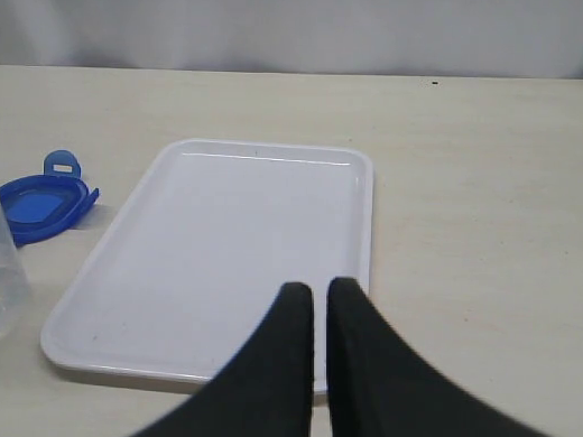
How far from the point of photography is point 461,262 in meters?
0.418

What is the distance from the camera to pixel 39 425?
31.7 centimetres

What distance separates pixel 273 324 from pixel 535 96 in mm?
641

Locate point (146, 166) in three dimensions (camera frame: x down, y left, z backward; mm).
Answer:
(-50, 138, -526)

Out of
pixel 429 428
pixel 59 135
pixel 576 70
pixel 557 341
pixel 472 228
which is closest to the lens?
pixel 429 428

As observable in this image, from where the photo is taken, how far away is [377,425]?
63 mm

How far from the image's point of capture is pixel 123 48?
699mm

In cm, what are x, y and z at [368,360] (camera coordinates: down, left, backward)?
(2.1, -1.1, -8.2)

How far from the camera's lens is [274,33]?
26.35 inches

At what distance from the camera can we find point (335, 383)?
10.2 cm

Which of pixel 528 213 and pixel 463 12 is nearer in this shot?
pixel 528 213

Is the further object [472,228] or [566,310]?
[472,228]

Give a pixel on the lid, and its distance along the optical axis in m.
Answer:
(43, 206), 0.472 m

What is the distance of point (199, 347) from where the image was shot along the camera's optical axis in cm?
35.7

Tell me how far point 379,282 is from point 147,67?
46.8cm

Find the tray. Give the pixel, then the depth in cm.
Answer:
(222, 249), 43.1 cm

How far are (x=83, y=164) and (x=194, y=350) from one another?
0.849ft

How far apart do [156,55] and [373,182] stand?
0.364m

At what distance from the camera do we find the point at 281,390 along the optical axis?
7.3 centimetres
